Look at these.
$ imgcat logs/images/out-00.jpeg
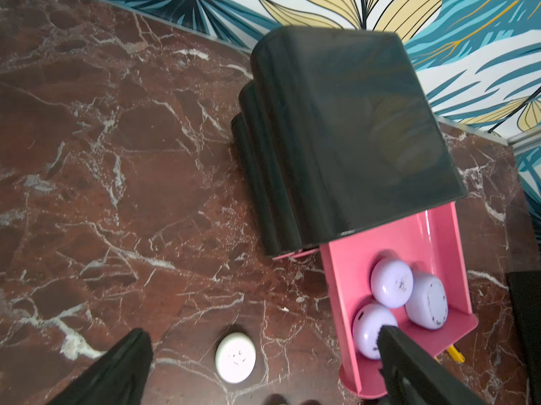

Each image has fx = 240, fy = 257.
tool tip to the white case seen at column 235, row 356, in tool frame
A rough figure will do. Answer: Left by 3 centimetres / down by 20 centimetres / forward by 11 centimetres.
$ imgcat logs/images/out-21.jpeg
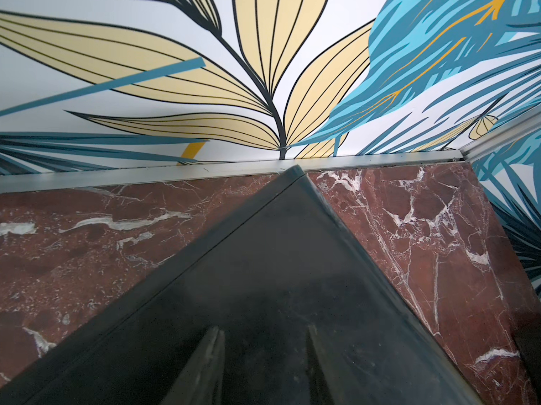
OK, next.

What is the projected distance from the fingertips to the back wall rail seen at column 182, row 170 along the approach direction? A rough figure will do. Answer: 25 centimetres.
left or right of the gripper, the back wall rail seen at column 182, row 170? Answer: Left.
